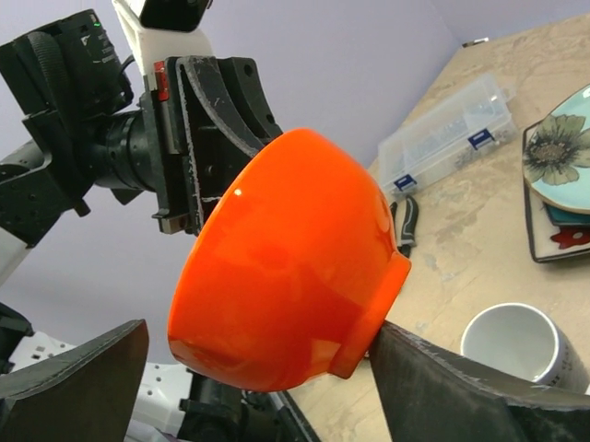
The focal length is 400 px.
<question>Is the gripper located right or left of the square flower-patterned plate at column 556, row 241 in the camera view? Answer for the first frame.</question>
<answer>left</answer>
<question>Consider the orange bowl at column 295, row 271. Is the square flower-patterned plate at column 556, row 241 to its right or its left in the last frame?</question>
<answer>right</answer>
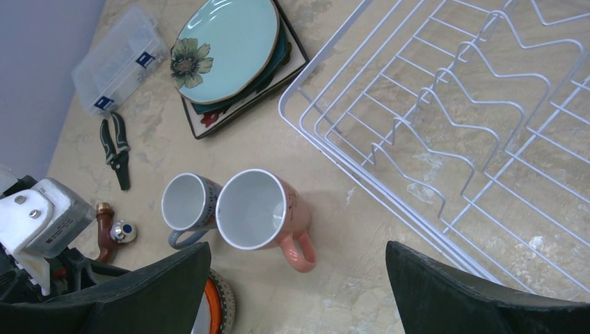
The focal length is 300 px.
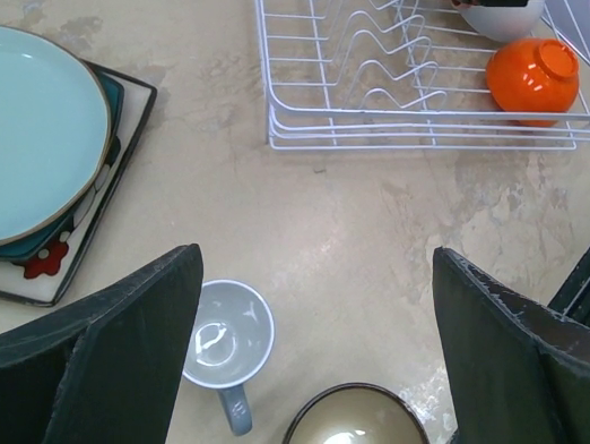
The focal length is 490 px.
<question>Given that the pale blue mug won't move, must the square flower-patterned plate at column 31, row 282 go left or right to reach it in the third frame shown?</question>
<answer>right</answer>
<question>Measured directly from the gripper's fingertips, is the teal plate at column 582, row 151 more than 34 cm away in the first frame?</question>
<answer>yes</answer>
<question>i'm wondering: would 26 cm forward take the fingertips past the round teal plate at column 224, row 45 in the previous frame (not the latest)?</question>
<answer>no</answer>
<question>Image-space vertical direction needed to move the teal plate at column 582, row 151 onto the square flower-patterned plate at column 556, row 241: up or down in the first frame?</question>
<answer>down</answer>
